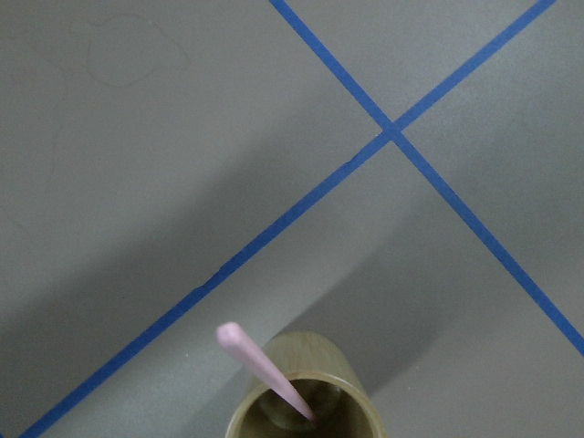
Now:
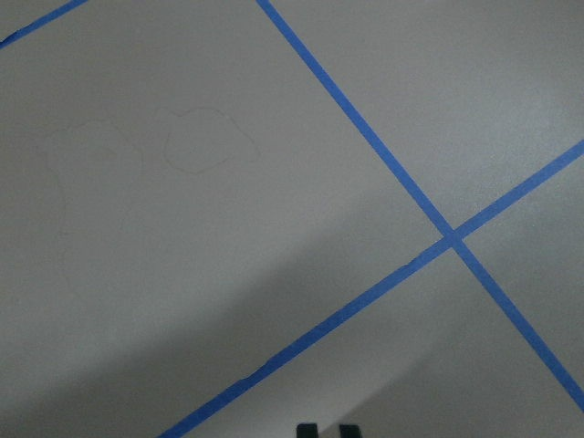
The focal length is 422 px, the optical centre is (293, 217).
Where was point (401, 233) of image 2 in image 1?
[341, 130]
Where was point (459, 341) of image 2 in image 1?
[402, 229]
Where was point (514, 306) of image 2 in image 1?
[452, 191]
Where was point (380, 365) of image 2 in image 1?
[329, 259]
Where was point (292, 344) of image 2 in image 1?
[243, 249]
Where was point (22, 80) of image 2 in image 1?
out of view
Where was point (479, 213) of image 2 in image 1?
[417, 103]
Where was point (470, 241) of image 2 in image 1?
[409, 132]
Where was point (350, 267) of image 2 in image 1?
[294, 170]
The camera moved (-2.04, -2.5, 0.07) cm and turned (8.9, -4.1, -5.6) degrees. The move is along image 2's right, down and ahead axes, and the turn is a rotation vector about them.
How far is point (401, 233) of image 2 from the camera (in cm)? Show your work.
In image 1: (341, 130)
Lens distortion: small
Without the rotation = (341, 130) rotated by (-8.9, 4.1, 5.6) degrees = (376, 203)
Disparity in y = 203 − 233 = -30 px
Pixels from centre = 203 − 217 = -14 px
Depth = (focal length × move down − pixels from centre × move ahead) / disparity = (422 × (-2.5) − (-14) × 0.07) / (-30) = (-1055 − (-0.98)) / (-30) = -1054.02 / (-30) = 35.1 cm
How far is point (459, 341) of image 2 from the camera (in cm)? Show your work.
In image 1: (402, 229)
Lens distortion: small
Without the rotation = (402, 229) rotated by (-8.9, 4.1, 5.6) degrees = (432, 309)
Disparity in y = 309 − 341 = -32 px
Pixels from centre = 309 − 217 = 92 px
Depth = (focal length × move down − pixels from centre × move ahead) / disparity = (422 × (-2.5) − 92 × 0.07) / (-32) = (-1055 − 6.44) / (-32) = -1061.44 / (-32) = 33.2 cm
